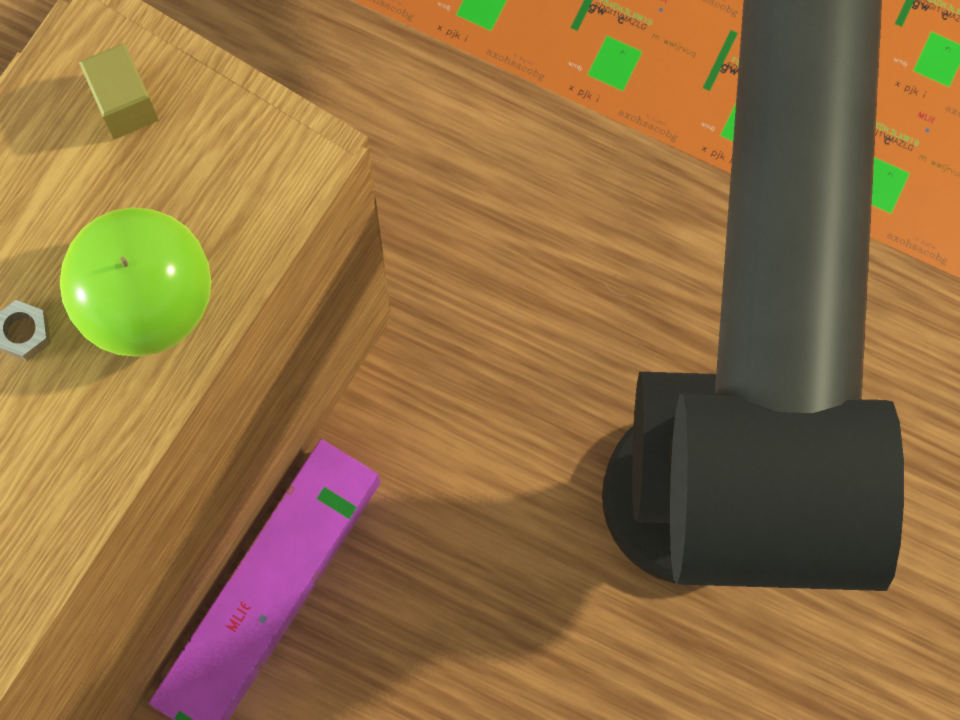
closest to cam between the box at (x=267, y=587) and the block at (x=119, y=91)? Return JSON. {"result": "block"}
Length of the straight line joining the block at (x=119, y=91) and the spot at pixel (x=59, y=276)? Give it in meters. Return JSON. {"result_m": 0.10}
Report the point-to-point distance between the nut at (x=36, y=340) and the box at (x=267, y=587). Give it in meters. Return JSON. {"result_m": 0.38}
